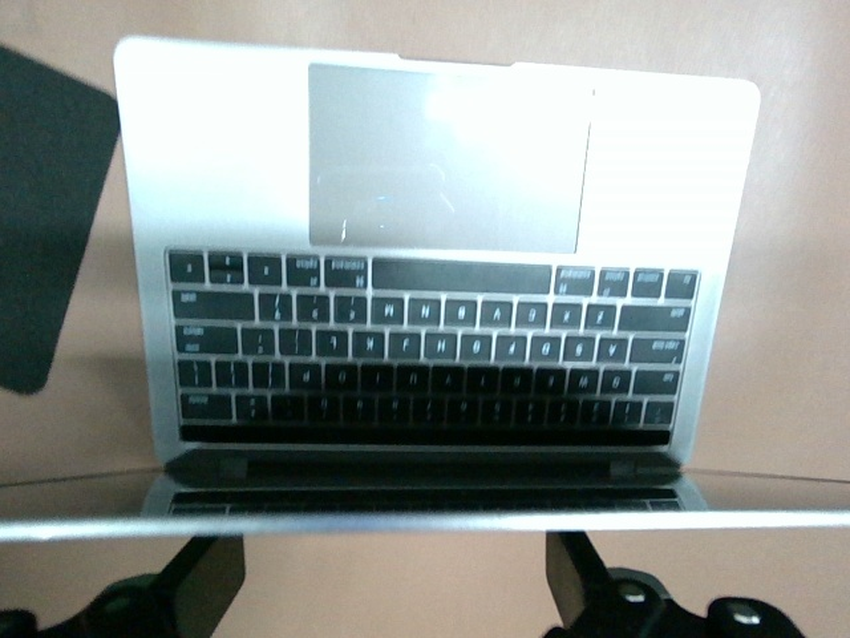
From where this photo was taken, how far away is the keyboard at (302, 346)? (in cm) -> 26.8 cm.
What length does the keyboard at (302, 346) have? (in cm) -> I'd guess 27.4 cm.
Width of the keyboard at (302, 346) please. (in cm) -> It's about 10.2 cm across.
